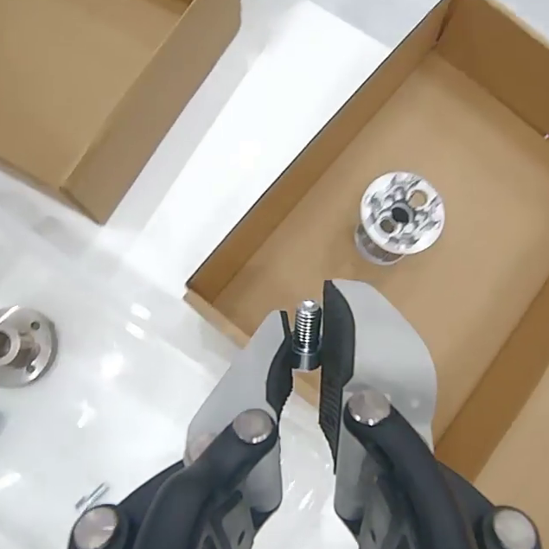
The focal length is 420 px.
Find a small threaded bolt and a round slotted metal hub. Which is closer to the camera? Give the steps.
Small threaded bolt: pixel (307, 316), depth ≈ 11.7 cm
Round slotted metal hub: pixel (15, 339), depth ≈ 26.8 cm
Compare the depths: 11.7 < 26.8
Closer: small threaded bolt
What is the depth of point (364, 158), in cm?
33.7
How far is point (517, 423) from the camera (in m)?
0.26
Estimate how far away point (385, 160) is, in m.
0.34
